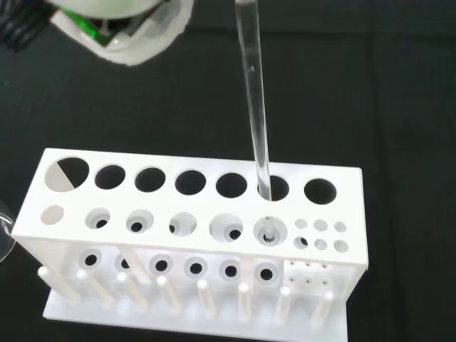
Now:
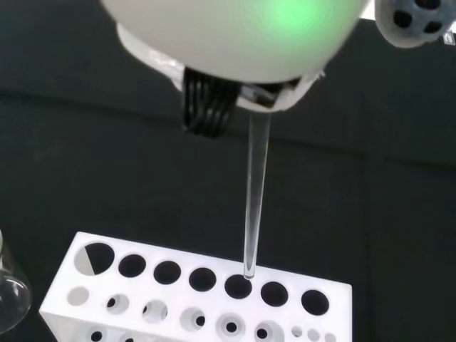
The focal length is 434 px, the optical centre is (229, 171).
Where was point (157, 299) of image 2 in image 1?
[142, 208]
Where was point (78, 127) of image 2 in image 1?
[46, 47]
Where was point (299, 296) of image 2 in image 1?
[302, 186]
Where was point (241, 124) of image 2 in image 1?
[227, 20]
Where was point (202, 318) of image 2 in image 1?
[195, 223]
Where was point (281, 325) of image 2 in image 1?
[282, 220]
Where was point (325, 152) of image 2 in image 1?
[326, 38]
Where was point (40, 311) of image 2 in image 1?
[13, 235]
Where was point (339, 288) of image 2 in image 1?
[347, 172]
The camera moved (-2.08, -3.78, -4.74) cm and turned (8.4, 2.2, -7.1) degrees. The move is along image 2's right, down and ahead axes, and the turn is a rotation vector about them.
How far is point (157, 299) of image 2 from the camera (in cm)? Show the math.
In image 1: (142, 208)
Lens distortion: small
Corrected for the turn = (142, 208) rotated by (-8.4, -2.2, 7.1) degrees = (114, 261)
Disparity in x = 114 - 157 = -43 px
Pixels from centre = 114 - 229 = -115 px
Depth = (focal length * move right - pixels from centre * move ahead) / disparity = (434 * (-2.08) - (-115) * (-4.74)) / (-43) = (-902.72 - 545.1) / (-43) = -1447.82 / (-43) = 33.7 cm
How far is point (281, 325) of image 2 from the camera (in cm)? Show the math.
In image 1: (282, 220)
Lens distortion: small
Corrected for the turn = (282, 220) rotated by (-8.4, -2.2, 7.1) degrees = (256, 291)
Disparity in y = 291 - 325 = -34 px
Pixels from centre = 291 - 171 = 120 px
Depth = (focal length * move down - pixels from centre * move ahead) / disparity = (434 * (-3.78) - 120 * (-4.74)) / (-34) = (-1640.52 - (-568.8)) / (-34) = -1071.72 / (-34) = 31.5 cm
